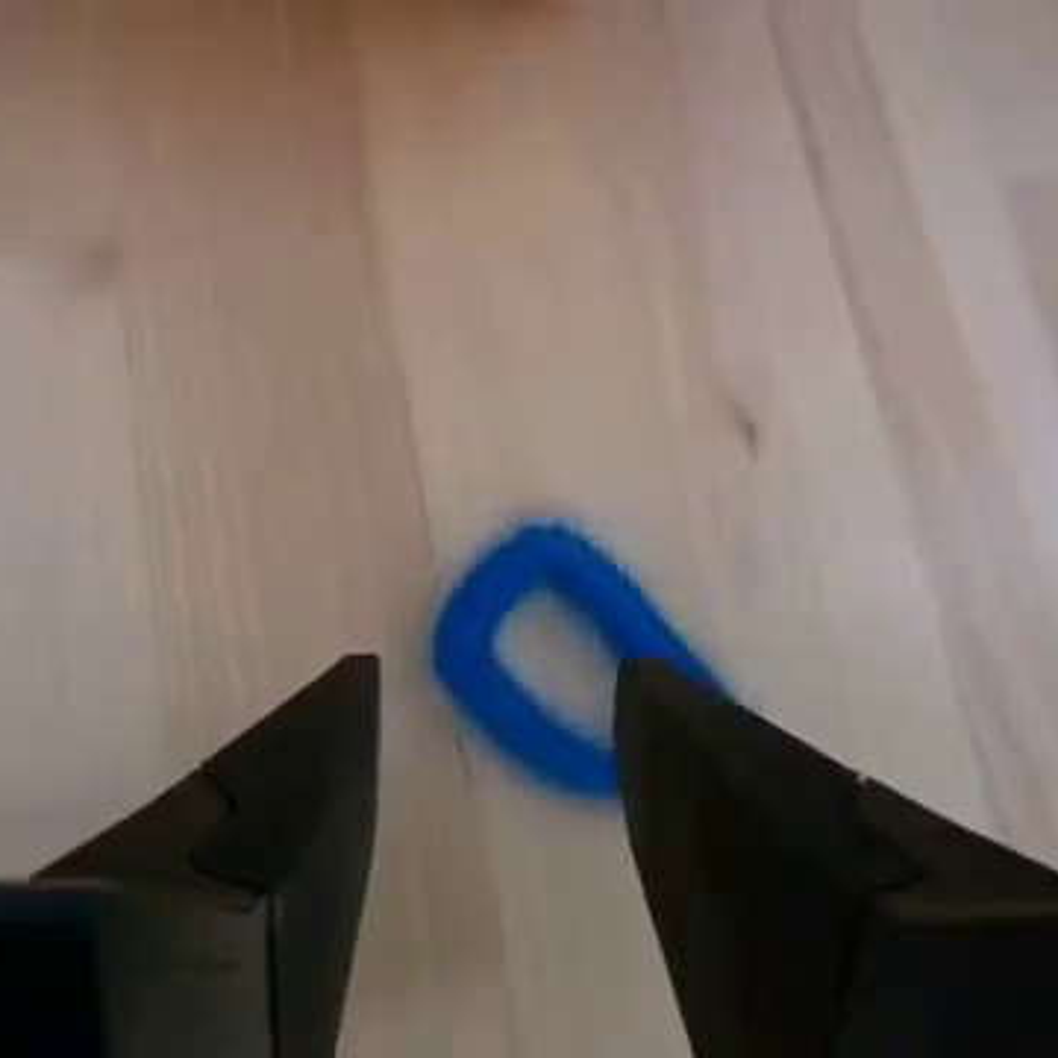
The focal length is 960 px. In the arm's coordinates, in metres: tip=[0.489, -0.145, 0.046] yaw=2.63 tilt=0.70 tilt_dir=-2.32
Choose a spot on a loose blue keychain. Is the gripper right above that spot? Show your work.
Loose blue keychain: pixel (559, 653)
Going straight down, the gripper lands at: (424, 748)
Offset right in the picture ≈ 0.022 m
Offset up in the picture ≈ 0.016 m
Picture right, in the arm's axes = (cos(yaw), sin(yaw)) = (cos(2.63), sin(2.63)) = (-0.872, 0.490)
Picture up, in the arm's axes = (-sin(yaw), cos(yaw)) = (-0.490, -0.872)
Move = offset right × picture right + offset up × picture up = 0.022 × (-0.872, 0.490) + 0.016 × (-0.490, -0.872) = (-0.027, -0.003) m
New position = tip + move = (0.489, -0.145) + (-0.027, -0.003) = (0.462, -0.148) m
Distance to move = √((-0.027)² + (-0.003)²) = 0.027 m
Lined up (within 0.02 m)? 0.027 ≥ 0.02, so no
